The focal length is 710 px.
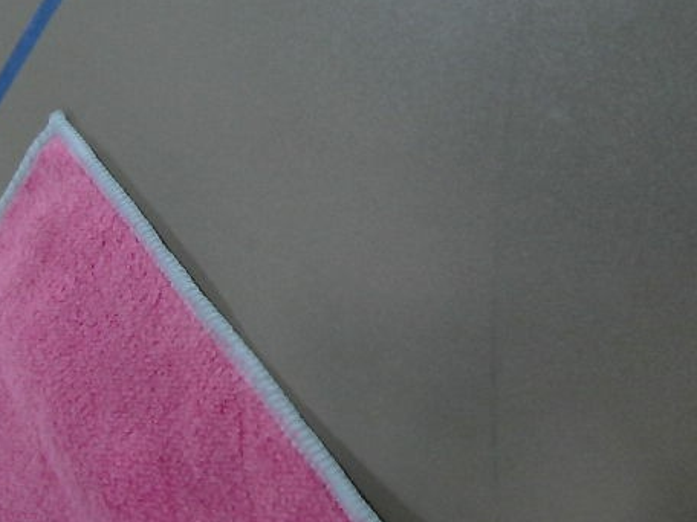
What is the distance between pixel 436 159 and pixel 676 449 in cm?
9.0

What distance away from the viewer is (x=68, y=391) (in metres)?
0.238

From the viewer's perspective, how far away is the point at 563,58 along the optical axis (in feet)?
0.555

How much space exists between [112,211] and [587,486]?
17.4 centimetres

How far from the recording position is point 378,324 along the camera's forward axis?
18.5 centimetres

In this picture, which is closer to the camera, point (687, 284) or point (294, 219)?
point (687, 284)

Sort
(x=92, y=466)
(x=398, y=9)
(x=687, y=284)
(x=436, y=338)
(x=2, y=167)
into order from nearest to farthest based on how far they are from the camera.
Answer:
1. (x=687, y=284)
2. (x=436, y=338)
3. (x=398, y=9)
4. (x=92, y=466)
5. (x=2, y=167)

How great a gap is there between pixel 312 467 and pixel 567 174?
0.324ft

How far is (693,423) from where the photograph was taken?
0.467 ft

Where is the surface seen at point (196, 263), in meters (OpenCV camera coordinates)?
(-0.047, 0.001, 0.222)

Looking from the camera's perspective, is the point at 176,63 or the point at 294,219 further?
the point at 176,63

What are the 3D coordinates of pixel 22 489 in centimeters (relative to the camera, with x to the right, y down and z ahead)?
(-11.2, 7.9, 24.4)

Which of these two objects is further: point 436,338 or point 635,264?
point 436,338

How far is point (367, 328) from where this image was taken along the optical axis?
187 millimetres

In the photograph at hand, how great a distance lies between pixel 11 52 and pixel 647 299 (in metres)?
0.262

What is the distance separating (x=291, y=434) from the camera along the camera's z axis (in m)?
0.190

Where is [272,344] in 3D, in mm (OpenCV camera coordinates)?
(-22, 24, 202)

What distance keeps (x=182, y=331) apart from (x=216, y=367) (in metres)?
0.018

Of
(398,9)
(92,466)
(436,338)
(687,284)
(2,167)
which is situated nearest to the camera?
(687,284)

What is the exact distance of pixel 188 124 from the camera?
233mm

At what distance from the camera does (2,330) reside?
0.866 ft

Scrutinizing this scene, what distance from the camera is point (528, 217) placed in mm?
168

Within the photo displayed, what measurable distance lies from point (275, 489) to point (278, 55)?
127 mm
